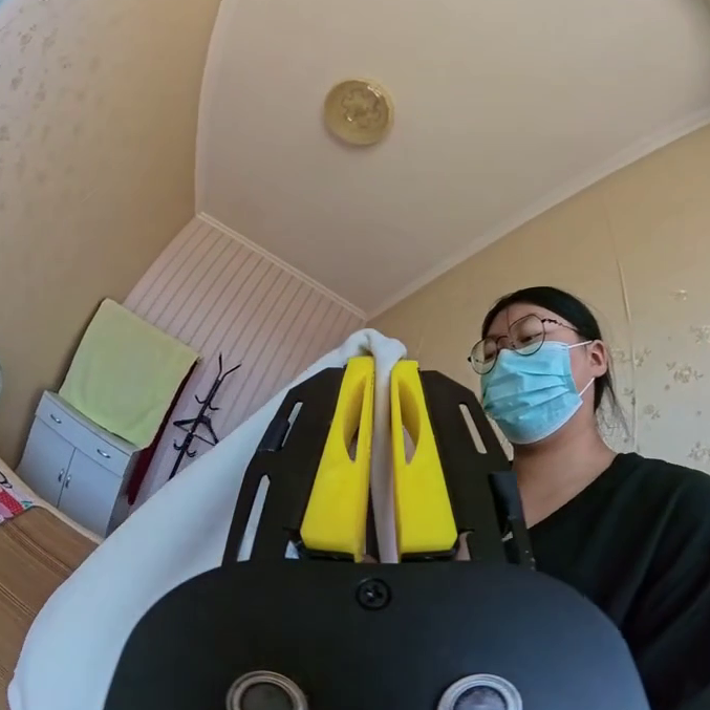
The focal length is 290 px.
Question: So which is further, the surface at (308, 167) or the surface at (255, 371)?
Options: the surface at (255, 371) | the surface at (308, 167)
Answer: the surface at (255, 371)

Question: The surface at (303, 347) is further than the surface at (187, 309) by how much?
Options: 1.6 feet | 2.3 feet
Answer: 1.6 feet

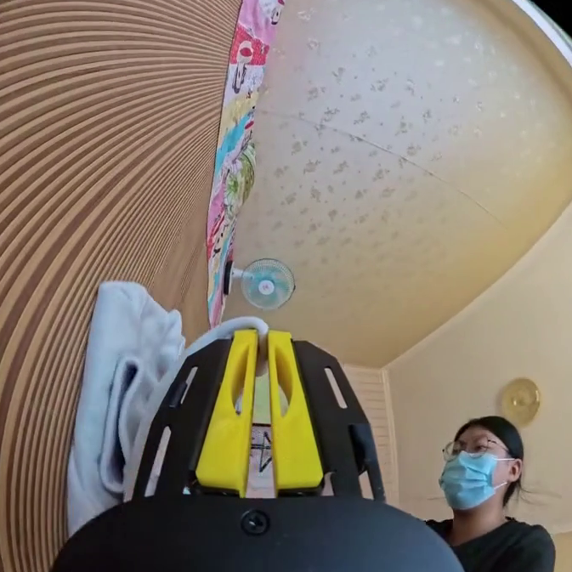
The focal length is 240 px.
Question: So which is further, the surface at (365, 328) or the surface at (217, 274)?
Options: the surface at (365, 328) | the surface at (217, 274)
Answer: the surface at (365, 328)

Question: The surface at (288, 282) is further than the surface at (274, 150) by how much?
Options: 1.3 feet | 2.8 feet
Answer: 1.3 feet

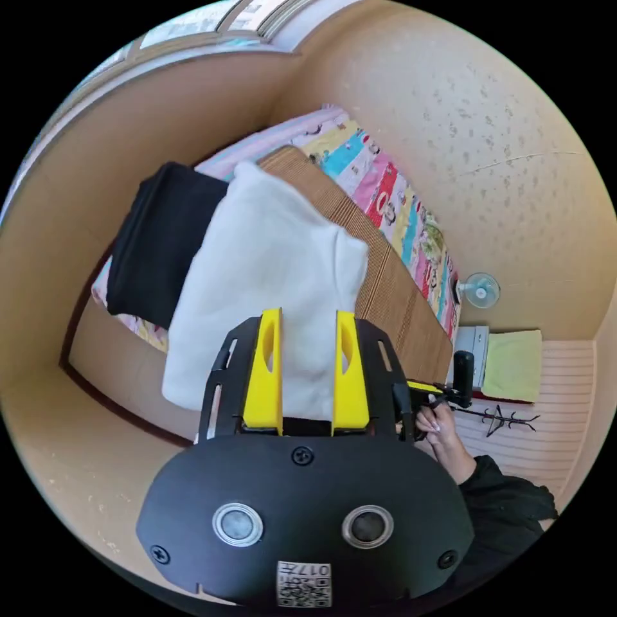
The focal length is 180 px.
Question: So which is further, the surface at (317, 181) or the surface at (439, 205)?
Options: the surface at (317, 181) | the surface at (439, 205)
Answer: the surface at (439, 205)

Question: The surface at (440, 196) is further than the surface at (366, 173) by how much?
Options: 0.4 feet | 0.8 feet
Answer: 0.8 feet

